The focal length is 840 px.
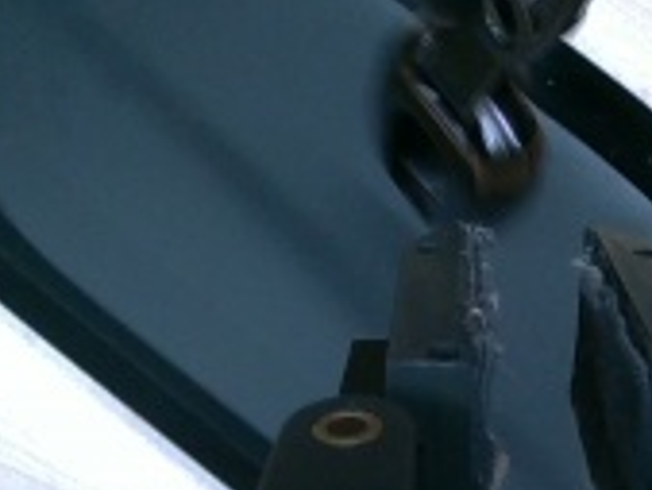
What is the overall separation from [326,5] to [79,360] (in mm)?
134

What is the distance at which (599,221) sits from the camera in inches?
9.93

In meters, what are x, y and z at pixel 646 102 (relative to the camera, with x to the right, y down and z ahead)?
(0.103, -0.046, 0.257)

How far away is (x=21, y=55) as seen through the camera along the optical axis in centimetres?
28.1

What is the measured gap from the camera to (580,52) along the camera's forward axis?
0.26m

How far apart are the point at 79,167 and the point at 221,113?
0.155ft

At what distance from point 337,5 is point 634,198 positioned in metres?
0.11

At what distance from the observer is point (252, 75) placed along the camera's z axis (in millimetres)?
270

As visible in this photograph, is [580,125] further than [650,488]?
Yes

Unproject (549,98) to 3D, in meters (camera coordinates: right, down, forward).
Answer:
(0.070, -0.046, 0.255)

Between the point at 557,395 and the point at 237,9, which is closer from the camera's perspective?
the point at 557,395

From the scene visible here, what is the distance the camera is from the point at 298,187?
26.6 cm

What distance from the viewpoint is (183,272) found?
0.883 ft

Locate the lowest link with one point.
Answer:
[480,144]

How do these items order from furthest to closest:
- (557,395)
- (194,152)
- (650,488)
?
(194,152) → (557,395) → (650,488)

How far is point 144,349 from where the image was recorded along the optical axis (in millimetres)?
269

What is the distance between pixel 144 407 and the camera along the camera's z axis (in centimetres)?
26.6

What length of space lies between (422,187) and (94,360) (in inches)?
4.48
